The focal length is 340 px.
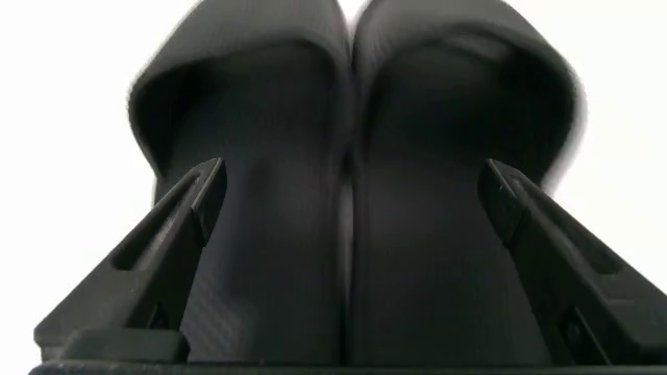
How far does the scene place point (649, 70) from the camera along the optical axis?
215mm

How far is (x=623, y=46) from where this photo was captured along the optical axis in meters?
0.220

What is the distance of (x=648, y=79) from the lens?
213 mm

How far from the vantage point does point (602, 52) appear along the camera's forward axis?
219 millimetres

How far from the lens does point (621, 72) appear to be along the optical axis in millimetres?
215

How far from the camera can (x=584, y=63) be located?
21.7 cm

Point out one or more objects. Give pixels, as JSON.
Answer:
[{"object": "black slippers", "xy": [261, 124]}]

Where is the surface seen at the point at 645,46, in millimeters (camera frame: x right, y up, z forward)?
(205, 91, 220)

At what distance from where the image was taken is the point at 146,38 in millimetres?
220

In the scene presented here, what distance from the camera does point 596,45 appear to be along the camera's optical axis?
22.0cm
